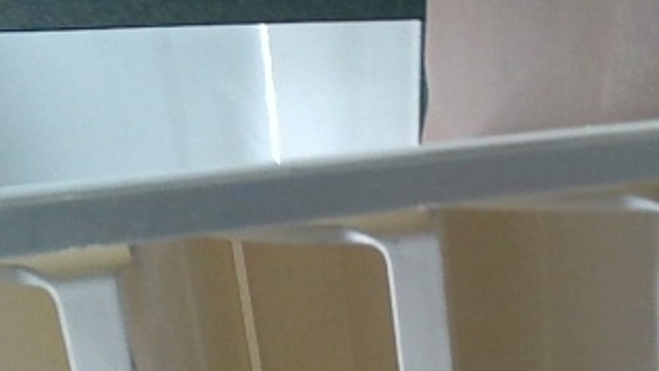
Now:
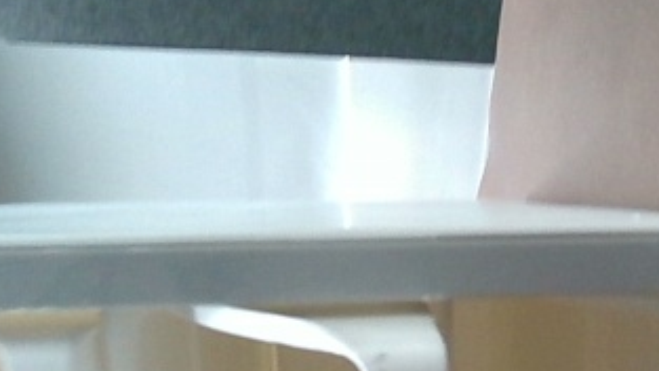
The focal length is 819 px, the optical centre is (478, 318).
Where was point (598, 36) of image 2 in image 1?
out of view
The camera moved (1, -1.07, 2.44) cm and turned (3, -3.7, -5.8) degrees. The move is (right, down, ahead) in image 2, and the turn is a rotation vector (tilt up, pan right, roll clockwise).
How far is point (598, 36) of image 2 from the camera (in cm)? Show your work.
In image 1: out of view, so can't triangulate
Estimated depth ≈ 35.2 cm
